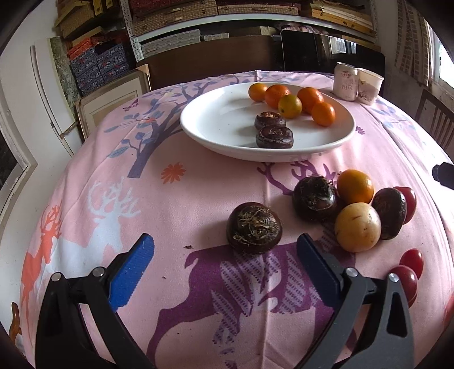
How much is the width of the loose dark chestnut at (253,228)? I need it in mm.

The loose dark chestnut at (253,228): about 41 mm.

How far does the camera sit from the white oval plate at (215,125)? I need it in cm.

That's 25.1 cm.

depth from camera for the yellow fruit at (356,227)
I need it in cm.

The yellow fruit at (356,227) sits about 9.7 cm away.

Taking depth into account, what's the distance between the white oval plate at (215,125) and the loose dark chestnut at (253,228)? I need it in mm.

approx 185 mm

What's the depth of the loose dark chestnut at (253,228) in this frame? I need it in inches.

It's about 4.6 in away.

